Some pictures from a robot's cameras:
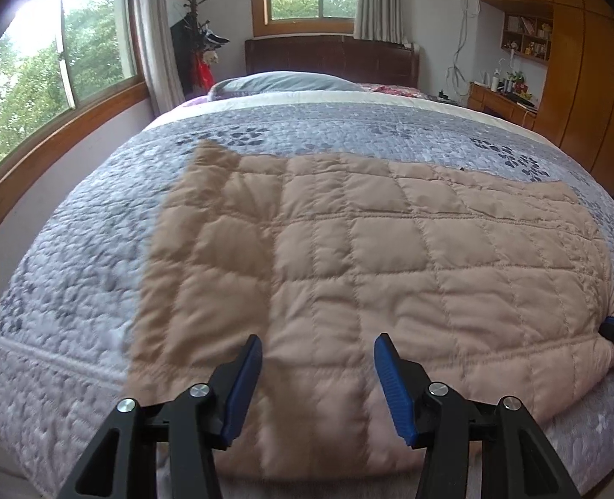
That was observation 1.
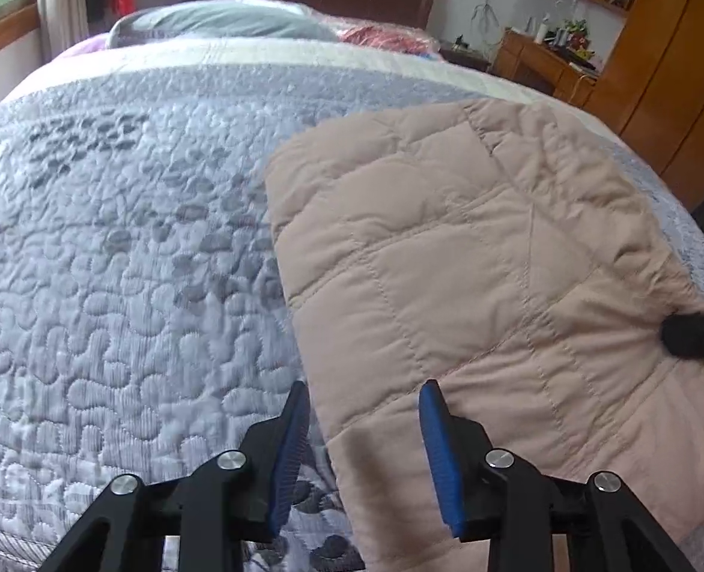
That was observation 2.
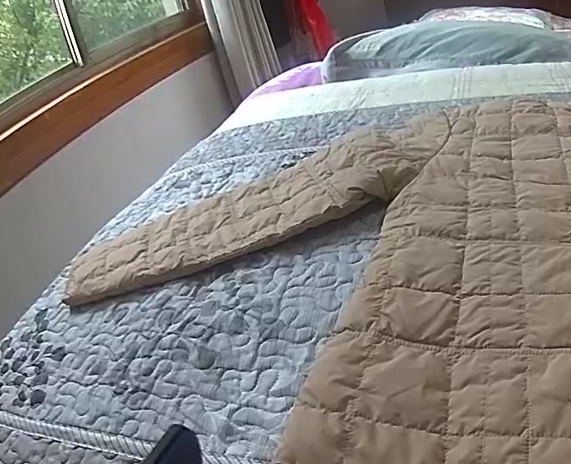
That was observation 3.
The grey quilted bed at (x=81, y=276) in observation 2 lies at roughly 21.7 cm from the camera.
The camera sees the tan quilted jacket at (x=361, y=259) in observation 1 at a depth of 16.1 cm.
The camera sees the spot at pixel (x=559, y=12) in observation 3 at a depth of 234.5 cm.
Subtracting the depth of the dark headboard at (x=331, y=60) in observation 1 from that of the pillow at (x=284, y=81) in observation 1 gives -122.1 cm.
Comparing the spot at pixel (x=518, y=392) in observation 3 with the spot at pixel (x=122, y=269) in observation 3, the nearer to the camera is the spot at pixel (x=518, y=392) in observation 3.
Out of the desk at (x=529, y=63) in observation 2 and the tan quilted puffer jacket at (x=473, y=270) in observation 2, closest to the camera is the tan quilted puffer jacket.
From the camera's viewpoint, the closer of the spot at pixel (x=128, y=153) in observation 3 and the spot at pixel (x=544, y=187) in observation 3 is the spot at pixel (x=544, y=187) in observation 3.
